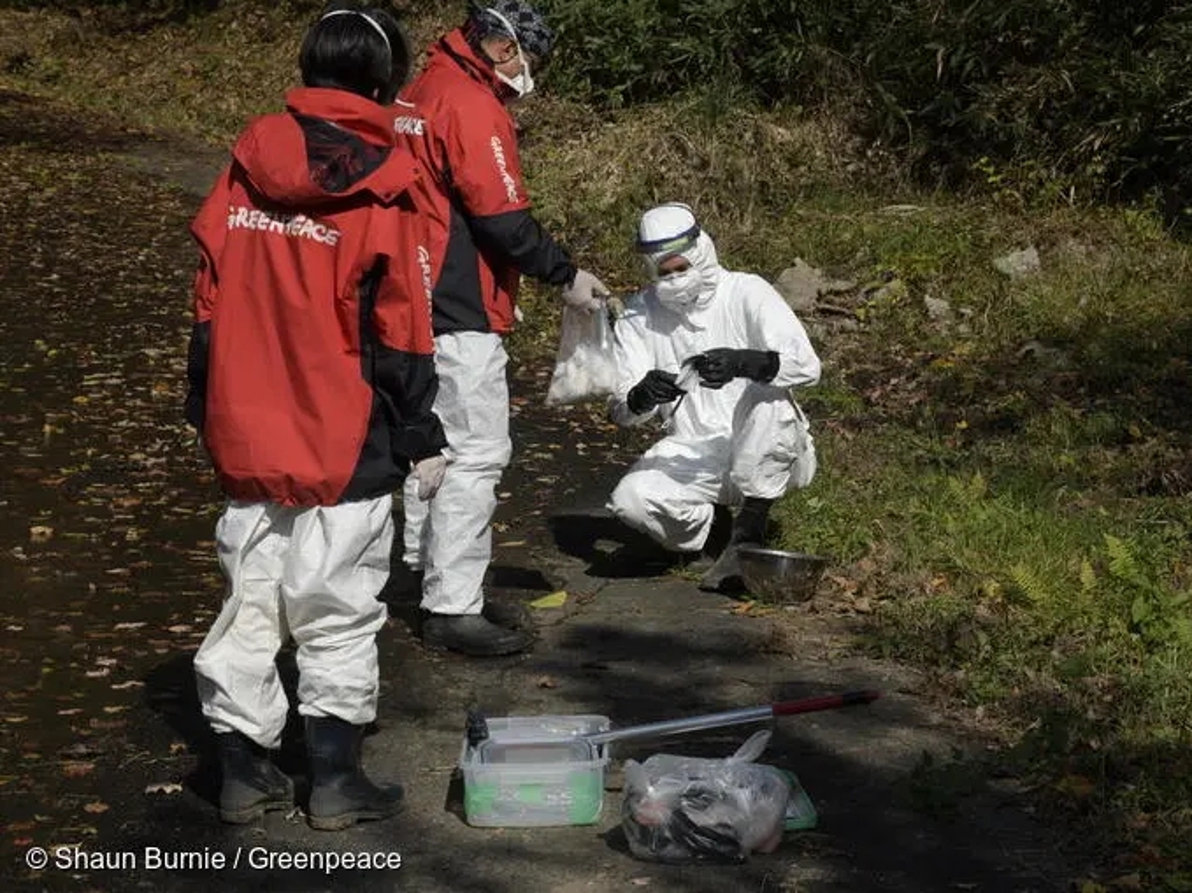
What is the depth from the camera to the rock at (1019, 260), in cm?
1168.8
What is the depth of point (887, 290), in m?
11.695
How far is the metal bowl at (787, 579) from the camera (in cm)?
691.0
